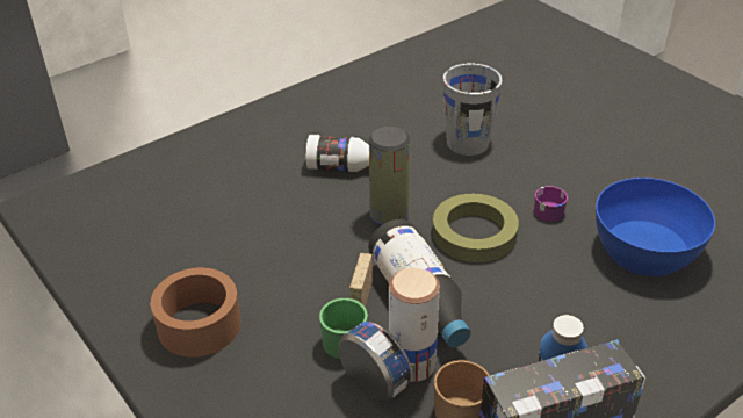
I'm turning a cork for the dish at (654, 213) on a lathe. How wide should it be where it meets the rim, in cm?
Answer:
14.3
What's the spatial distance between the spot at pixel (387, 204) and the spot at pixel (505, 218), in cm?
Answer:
15.9
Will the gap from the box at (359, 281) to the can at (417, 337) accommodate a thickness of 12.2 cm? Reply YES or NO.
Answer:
NO
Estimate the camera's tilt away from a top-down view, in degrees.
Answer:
50
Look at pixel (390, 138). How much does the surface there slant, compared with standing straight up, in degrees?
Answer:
90
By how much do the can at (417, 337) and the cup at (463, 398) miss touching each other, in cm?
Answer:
2.4
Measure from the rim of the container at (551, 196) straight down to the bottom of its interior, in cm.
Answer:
2.4
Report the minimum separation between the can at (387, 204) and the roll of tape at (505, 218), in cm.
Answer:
3.7
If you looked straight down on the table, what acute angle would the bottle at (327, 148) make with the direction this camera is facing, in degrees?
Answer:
82
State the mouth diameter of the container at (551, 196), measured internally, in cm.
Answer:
4.1
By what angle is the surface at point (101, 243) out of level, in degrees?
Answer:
0
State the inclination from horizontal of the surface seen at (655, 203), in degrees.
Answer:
68
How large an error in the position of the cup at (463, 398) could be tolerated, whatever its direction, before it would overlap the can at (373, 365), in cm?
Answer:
2.6
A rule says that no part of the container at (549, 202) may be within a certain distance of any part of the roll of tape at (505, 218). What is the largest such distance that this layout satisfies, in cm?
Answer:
3.7
